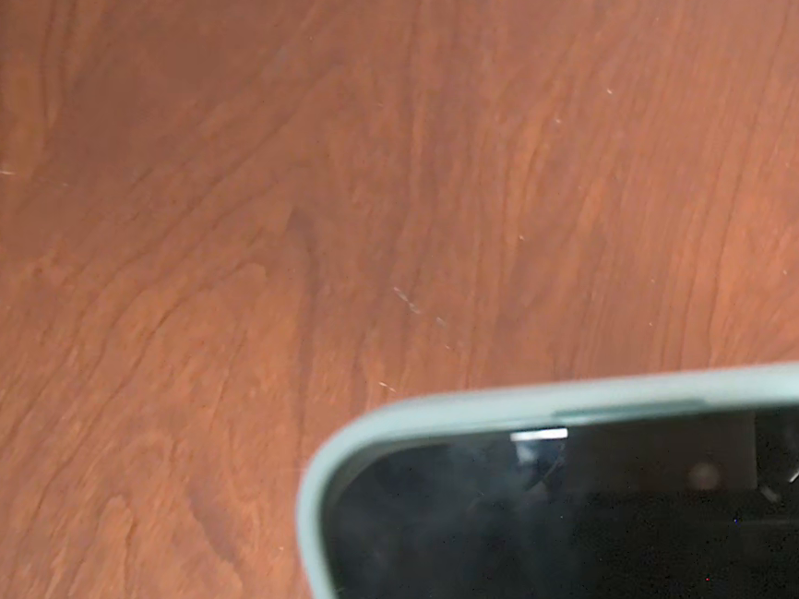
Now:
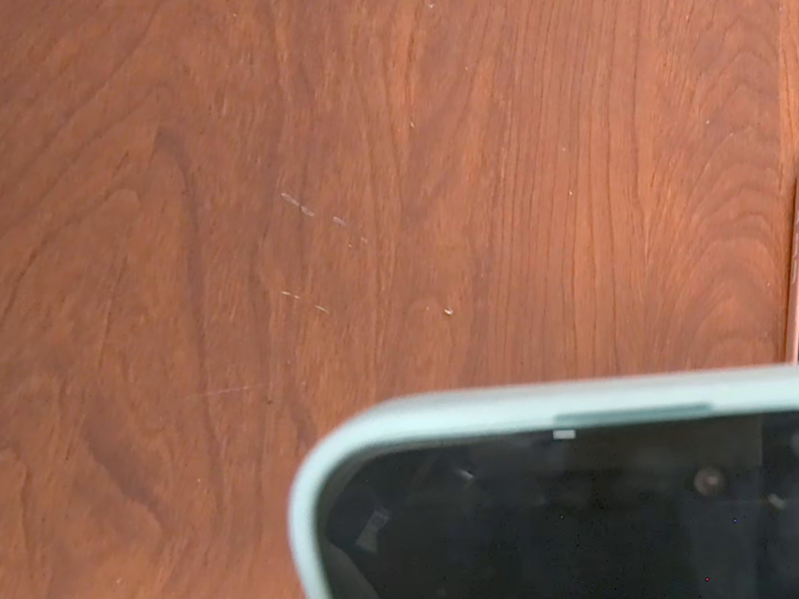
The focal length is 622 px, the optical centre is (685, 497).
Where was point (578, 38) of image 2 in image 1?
[686, 172]
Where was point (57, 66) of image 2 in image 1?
[211, 132]
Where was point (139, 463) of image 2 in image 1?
[232, 526]
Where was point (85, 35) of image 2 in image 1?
[240, 104]
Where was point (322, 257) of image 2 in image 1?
[420, 355]
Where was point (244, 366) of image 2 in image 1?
hidden
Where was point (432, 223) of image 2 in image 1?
[522, 335]
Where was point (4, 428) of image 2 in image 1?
[119, 477]
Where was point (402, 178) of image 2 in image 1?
[503, 288]
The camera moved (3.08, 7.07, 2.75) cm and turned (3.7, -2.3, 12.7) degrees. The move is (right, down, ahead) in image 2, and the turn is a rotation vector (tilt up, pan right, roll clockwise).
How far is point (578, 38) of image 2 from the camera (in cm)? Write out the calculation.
In image 1: (686, 172)
Lens distortion: small, but non-square pixels can throw off triangulation
Depth by eye ≈ 28.6 cm
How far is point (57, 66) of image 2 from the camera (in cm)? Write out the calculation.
In image 1: (211, 132)
Lens distortion: small, but non-square pixels can throw off triangulation
Depth by eye ≈ 21.8 cm
